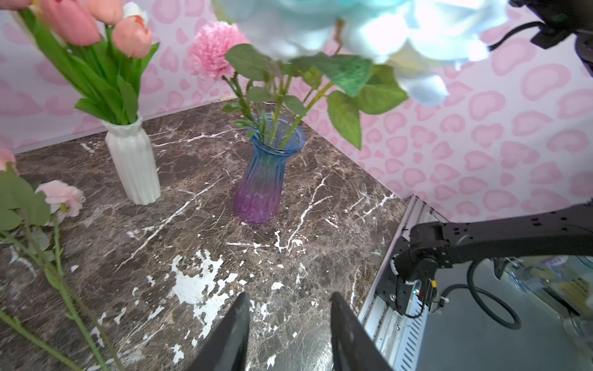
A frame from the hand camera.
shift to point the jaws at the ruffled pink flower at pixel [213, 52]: left 7.2 centimetres / up 10.4 centimetres
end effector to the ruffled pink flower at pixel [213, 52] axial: 16.6 centimetres
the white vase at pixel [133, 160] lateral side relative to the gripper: left
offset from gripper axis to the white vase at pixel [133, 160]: left 26.3 centimetres / down 3.6 centimetres
